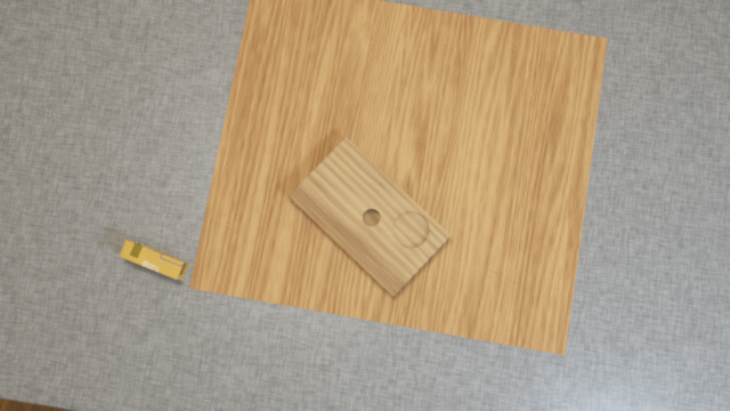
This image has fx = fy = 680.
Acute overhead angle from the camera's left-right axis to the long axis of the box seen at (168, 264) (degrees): 21
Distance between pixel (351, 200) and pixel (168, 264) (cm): 21
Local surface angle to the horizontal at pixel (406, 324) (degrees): 6
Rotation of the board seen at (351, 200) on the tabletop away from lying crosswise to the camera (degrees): 44
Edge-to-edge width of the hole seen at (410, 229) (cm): 4
